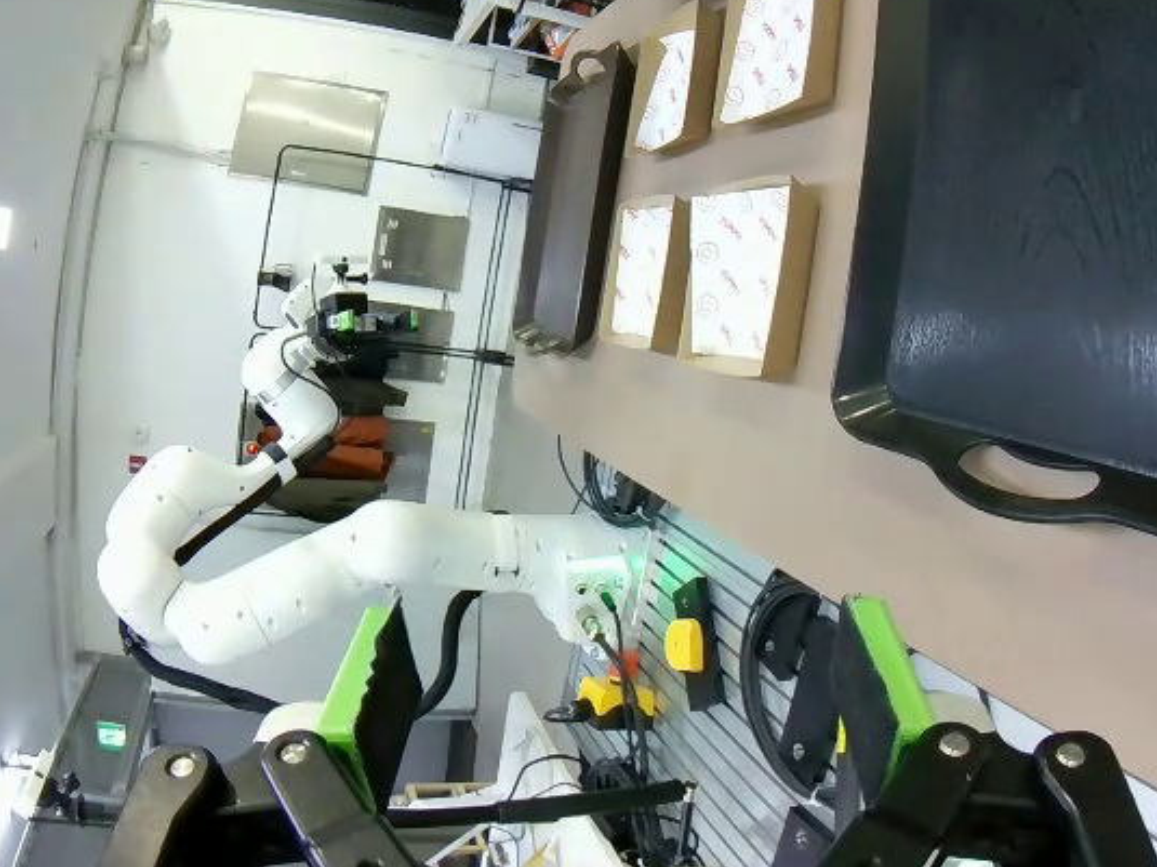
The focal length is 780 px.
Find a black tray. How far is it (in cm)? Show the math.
Pixel: (576, 96)
Edge pixels: (549, 351), (596, 52)
Size in the image = √((596 − 549)² + (351 − 52)²) = 303 px
Actual size ≈ 40.8 cm
Distance from the camera = focal length × actual size ÷ size in the image = 780 × 40.8 ÷ 303 = 105.0 cm
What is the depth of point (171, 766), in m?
0.104
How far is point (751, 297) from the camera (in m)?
0.576
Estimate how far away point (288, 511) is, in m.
3.866
